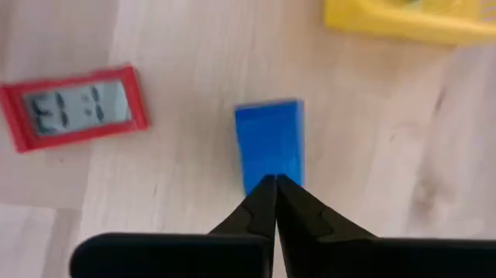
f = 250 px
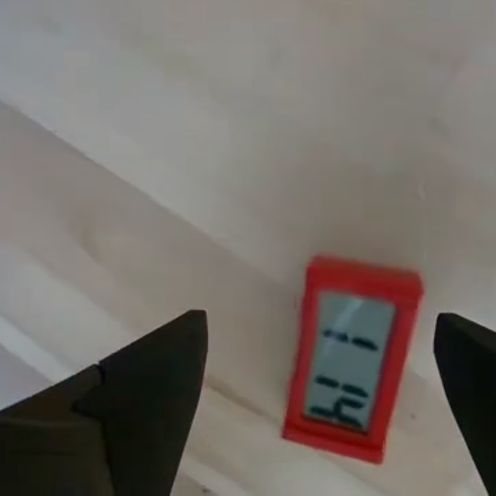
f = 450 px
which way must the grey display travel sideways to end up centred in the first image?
Right.
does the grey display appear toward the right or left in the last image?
Right.
